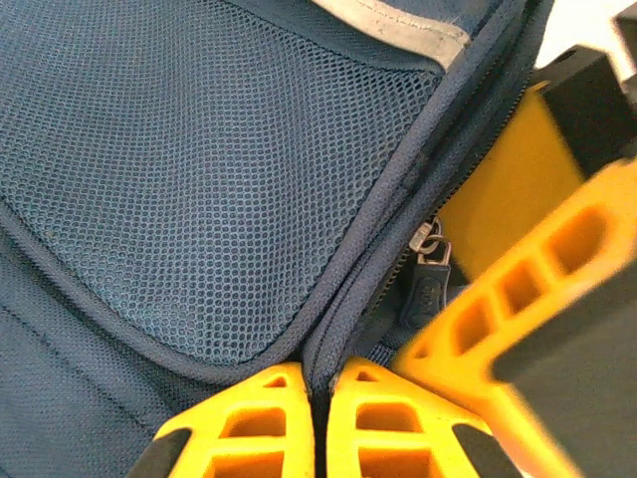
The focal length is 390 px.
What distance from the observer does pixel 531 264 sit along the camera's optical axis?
6.5 cm

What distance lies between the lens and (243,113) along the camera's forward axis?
110 mm

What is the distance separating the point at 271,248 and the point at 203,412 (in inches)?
1.64

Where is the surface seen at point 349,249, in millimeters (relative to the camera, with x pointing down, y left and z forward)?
(3, -8, 87)

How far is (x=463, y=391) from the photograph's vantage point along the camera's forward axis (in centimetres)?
6.4

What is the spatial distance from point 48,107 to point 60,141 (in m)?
0.01

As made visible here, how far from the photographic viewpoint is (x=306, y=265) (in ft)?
0.30

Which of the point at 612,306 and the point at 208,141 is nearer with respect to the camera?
the point at 612,306

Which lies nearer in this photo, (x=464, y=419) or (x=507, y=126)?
(x=464, y=419)

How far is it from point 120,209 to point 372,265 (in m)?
0.07

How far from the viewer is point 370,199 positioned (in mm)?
87

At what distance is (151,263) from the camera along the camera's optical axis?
0.10 meters

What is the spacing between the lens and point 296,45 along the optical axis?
0.11 m

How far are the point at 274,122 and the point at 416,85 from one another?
0.131 feet

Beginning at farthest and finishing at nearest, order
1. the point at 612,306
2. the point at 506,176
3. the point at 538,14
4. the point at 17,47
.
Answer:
1. the point at 17,47
2. the point at 506,176
3. the point at 538,14
4. the point at 612,306

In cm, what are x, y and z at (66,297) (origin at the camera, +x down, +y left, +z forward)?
(1.7, 6.9, 10.7)

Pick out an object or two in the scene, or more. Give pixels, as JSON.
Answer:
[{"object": "mesh pocket", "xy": [209, 169]}]

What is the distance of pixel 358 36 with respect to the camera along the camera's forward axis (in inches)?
3.81
